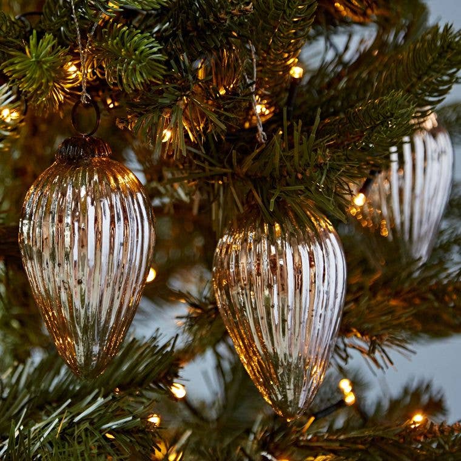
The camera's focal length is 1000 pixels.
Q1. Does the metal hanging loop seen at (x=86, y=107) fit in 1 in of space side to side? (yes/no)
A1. Yes

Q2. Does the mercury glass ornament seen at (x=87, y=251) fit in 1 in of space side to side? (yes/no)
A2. No

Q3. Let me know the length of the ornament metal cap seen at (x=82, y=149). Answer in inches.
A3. 1.0 in

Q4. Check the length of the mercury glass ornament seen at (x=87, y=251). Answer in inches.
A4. 4.3 in

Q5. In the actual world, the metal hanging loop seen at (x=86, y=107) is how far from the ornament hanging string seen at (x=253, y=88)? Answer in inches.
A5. 3.3 in

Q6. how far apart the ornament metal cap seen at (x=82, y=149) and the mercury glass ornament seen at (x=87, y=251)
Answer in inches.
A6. 2.0 in

